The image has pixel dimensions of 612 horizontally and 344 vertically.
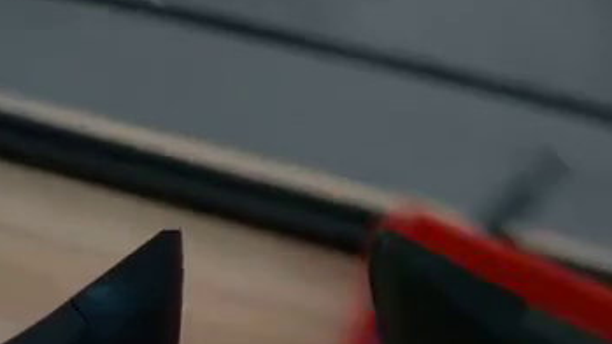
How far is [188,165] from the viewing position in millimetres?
281

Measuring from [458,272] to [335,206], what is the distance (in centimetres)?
19.4

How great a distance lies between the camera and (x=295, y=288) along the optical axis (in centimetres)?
26.1

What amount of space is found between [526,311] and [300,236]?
0.20 m

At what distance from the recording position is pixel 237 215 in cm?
27.5

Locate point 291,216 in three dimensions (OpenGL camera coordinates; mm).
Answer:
(-8, -21, -276)

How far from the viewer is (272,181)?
0.28 m

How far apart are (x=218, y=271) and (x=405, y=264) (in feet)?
0.59

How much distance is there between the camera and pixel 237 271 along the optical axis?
0.857ft

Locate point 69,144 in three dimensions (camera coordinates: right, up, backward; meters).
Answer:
(-0.119, 0.014, -0.272)

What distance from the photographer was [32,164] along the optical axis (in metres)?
0.27

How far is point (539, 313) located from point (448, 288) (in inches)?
0.45

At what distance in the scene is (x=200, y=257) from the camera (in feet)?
0.86

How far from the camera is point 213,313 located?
0.814 feet

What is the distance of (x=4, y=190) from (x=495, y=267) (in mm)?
222

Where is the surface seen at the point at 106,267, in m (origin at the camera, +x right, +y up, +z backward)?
(-0.091, -0.043, -0.250)

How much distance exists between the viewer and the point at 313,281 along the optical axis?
0.27 metres
